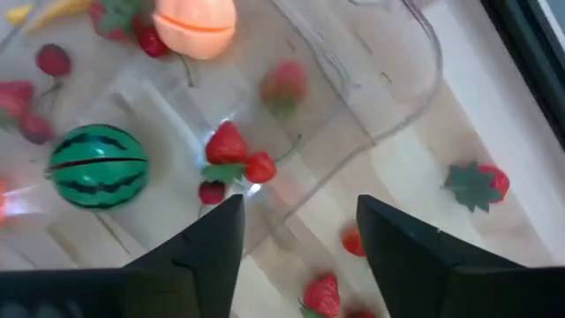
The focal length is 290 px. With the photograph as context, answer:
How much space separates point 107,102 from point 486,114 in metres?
0.313

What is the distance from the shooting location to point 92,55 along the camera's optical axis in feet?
0.747

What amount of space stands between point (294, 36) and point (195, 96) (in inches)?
3.64

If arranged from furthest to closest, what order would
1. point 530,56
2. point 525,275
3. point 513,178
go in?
1. point 513,178
2. point 530,56
3. point 525,275

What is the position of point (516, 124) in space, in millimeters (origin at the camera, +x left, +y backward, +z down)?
(-197, -237, -28)

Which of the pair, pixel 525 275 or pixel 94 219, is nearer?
pixel 525 275

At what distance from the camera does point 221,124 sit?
0.735 ft

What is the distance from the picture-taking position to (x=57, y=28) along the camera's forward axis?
224mm

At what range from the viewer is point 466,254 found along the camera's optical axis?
6.3 cm

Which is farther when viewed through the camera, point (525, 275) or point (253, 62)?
point (253, 62)

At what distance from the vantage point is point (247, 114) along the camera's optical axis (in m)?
0.236

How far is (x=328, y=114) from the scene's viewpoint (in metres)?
0.236

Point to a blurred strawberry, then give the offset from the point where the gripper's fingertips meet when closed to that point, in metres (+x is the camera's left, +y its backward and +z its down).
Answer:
[285, 84], offset (0.007, -0.123, -0.078)

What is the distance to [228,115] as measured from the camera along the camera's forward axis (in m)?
0.236

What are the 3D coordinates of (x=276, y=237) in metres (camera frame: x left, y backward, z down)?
(0.004, -0.253, 0.069)

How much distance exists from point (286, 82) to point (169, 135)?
10.6 centimetres

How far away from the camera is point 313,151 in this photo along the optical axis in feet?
0.791

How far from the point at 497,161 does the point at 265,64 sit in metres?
0.212

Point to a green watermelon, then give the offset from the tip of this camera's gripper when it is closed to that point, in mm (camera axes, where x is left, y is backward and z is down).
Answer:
[96,165], offset (128, -73, -14)
